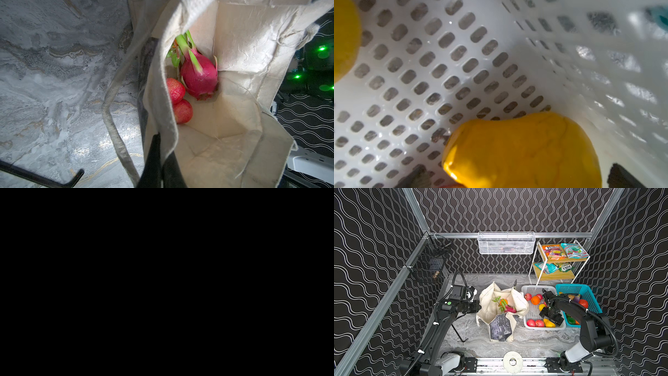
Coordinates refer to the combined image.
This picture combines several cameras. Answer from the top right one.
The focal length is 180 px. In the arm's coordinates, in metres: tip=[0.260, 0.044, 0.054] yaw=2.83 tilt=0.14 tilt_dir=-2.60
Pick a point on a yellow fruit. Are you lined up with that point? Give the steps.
Yellow fruit: at (528, 168)
Going straight down, the gripper lands at: (518, 176)
Offset right in the image ≈ 0.003 m
Offset up in the image ≈ 0.013 m
Image right, in the arm's axes = (cos(yaw), sin(yaw)) = (cos(2.83), sin(2.83)) = (-0.952, 0.307)
Image up, in the arm's axes = (-sin(yaw), cos(yaw)) = (-0.307, -0.952)
Move = offset right × image right + offset up × image up = 0.003 × (-0.952, 0.307) + 0.013 × (-0.307, -0.952) = (-0.007, -0.011) m
New position = tip + move = (0.260, 0.044) + (-0.007, -0.011) = (0.253, 0.033) m
Distance to move = √((-0.007)² + (-0.011)²) = 0.013 m
Lined up (within 0.02 m)? 0.013 < 0.02, so yes
